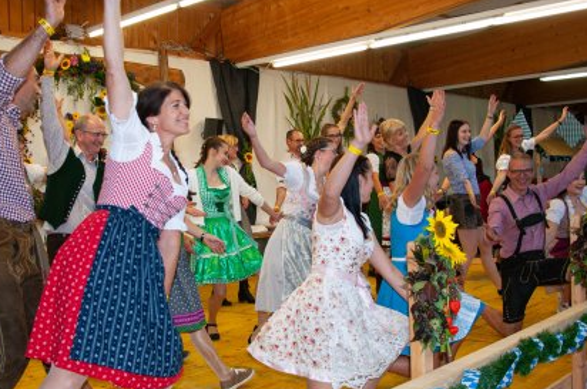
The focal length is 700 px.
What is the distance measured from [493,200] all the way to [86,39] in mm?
5877

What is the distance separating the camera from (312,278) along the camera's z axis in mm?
2890

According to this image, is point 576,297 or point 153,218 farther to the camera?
point 576,297

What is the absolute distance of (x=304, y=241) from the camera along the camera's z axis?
4265 mm

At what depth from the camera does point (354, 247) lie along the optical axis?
9.42 ft

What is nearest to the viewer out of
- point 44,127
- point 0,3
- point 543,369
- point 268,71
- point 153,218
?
point 153,218

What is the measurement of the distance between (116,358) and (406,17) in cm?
707

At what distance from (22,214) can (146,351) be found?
0.87 metres

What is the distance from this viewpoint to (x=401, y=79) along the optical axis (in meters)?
13.2

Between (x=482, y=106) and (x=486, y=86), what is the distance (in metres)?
0.70

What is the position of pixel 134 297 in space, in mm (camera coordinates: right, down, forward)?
(-459, 296, 1983)

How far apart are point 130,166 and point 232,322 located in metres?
3.87

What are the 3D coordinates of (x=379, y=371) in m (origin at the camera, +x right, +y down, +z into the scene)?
(0.35, 0.72, 2.82)

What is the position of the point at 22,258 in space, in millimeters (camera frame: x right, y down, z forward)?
(-1001, 236, 2513)

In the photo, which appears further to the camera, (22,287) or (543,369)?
(543,369)

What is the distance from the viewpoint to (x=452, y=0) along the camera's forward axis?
7.81 meters

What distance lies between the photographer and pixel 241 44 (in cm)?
1004

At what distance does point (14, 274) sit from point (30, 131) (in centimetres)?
537

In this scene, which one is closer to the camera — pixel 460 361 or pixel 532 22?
pixel 460 361

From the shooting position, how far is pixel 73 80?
801cm

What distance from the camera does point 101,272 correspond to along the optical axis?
76.5 inches

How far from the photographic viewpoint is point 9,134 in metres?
2.55

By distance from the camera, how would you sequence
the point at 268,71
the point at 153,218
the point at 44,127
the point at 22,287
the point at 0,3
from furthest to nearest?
1. the point at 268,71
2. the point at 0,3
3. the point at 44,127
4. the point at 22,287
5. the point at 153,218
